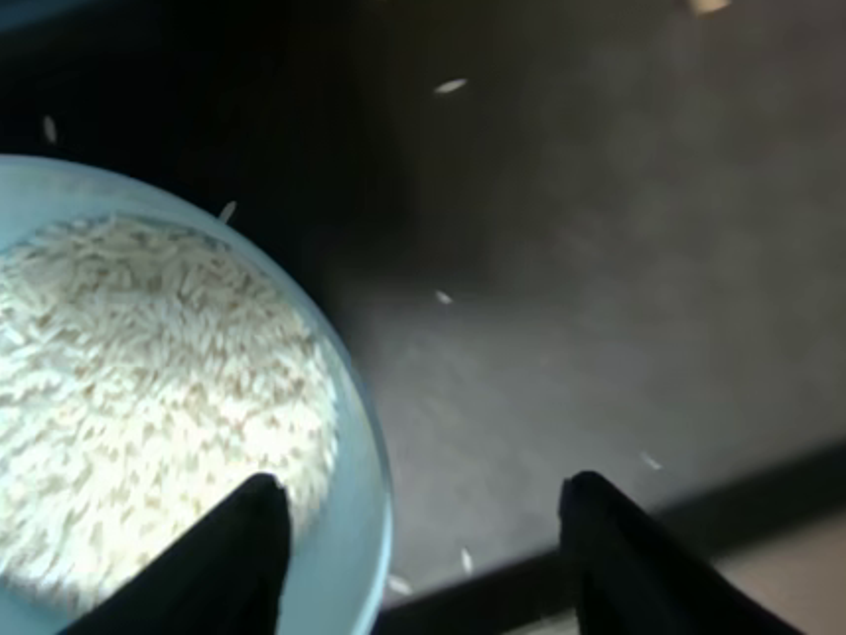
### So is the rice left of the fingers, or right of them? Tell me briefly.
From what I can see, left.

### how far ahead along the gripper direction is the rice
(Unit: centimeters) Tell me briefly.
Approx. 4.4 centimetres.

